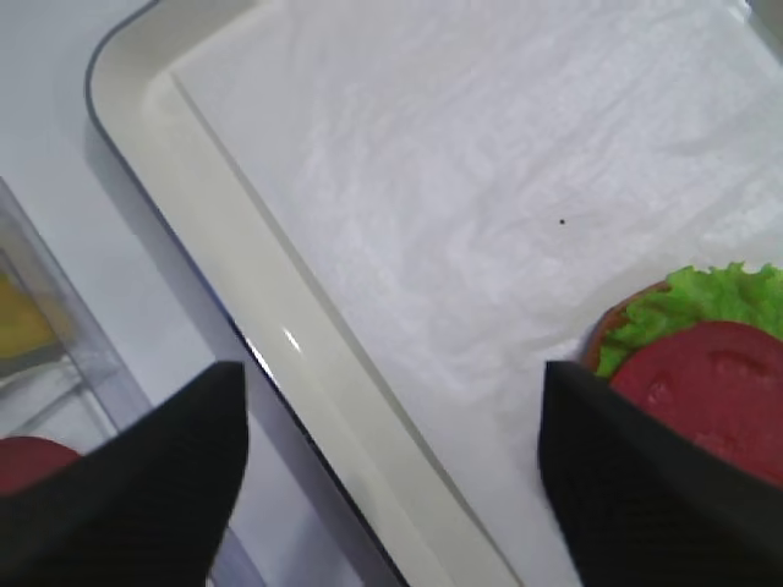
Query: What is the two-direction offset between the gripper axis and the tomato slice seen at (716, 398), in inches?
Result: 4.3 in right; 1.9 in down
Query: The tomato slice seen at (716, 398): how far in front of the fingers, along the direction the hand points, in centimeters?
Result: 7.2 cm
